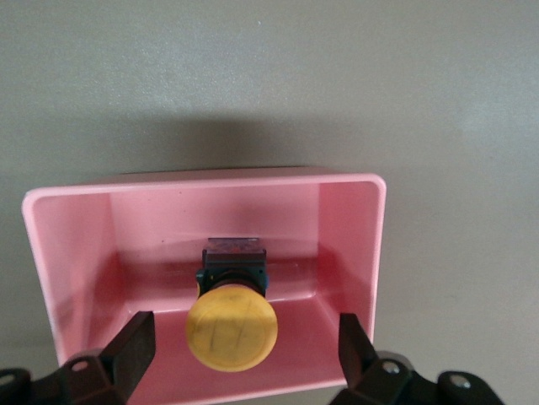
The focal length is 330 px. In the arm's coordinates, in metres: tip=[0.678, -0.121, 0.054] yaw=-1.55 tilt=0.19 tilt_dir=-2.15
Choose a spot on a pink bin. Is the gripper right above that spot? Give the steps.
Pink bin: pixel (362, 245)
Where the gripper would land: (250, 322)
Offset right in the image ≈ 0.057 m
Offset up in the image ≈ 0.038 m
Image right, in the arm's axes = (cos(yaw), sin(yaw)) = (cos(-1.55), sin(-1.55)) = (0.021, -1.000)
Image up, in the arm's axes = (-sin(yaw), cos(yaw)) = (1.000, 0.021)
Move = offset right × image right + offset up × image up = 0.057 × (0.021, -1.000) + 0.038 × (1.000, 0.021) = (0.039, -0.056) m
New position = tip + move = (0.678, -0.121) + (0.039, -0.056) = (0.717, -0.177) m
Length of the move = √(0.039² + (-0.056)²) = 0.068 m
Lined up (within 0.02 m)? 0.068 ≥ 0.02, so no
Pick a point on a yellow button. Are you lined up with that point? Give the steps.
Yellow button: pixel (232, 331)
Where the gripper would land: (250, 322)
Offset right in the image ≈ -0.010 m
Offset up in the image ≈ 0.015 m (measured in the arm's xy plane; from this camera angle, the point appears below the landing spot)
Image right, in the arm's axes = (cos(yaw), sin(yaw)) = (cos(-1.55), sin(-1.55)) = (0.021, -1.000)
Image up, in the arm's axes = (-sin(yaw), cos(yaw)) = (1.000, 0.021)
Move = offset right × image right + offset up × image up = -0.010 × (0.021, -1.000) + 0.015 × (1.000, 0.021) = (0.015, 0.010) m
New position = tip + move = (0.678, -0.121) + (0.015, 0.010) = (0.693, -0.111) m
Length of the move = √(0.015² + 0.010²) = 0.018 m
Lined up (within 0.02 m)? 0.018 < 0.02, so yes
